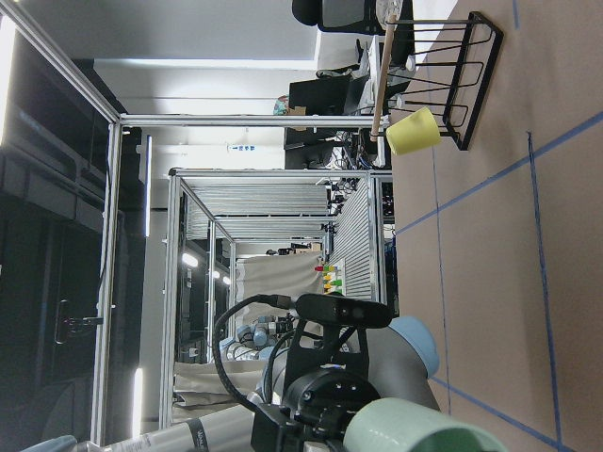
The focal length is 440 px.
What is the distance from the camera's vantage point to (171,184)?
6.658 ft

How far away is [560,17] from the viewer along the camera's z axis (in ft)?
1.85

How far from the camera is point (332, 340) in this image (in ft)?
1.19

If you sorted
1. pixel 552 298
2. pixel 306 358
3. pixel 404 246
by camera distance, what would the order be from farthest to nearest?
pixel 404 246 > pixel 552 298 > pixel 306 358

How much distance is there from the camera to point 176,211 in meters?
2.01

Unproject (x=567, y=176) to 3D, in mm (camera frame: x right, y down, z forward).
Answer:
(338, -61, 555)

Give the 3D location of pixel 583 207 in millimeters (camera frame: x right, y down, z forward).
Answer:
(340, -20, 526)

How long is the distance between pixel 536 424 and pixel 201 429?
19.58 inches

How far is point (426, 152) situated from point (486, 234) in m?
0.38

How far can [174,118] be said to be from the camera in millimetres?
1413

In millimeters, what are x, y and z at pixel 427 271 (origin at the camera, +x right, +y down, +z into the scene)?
(317, 120, 1108)

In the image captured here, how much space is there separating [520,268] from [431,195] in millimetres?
422

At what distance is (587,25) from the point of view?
51.4cm

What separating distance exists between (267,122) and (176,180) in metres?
0.77

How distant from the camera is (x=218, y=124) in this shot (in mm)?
1431

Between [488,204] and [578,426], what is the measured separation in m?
0.37

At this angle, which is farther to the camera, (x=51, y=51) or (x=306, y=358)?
(x=51, y=51)

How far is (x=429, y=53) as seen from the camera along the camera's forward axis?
108.2cm

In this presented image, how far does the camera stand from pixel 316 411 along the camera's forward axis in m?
0.30

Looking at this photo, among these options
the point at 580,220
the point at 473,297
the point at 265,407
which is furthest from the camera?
the point at 473,297

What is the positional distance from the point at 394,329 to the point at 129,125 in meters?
1.25

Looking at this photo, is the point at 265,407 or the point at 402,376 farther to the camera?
the point at 402,376

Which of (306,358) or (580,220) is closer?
(306,358)
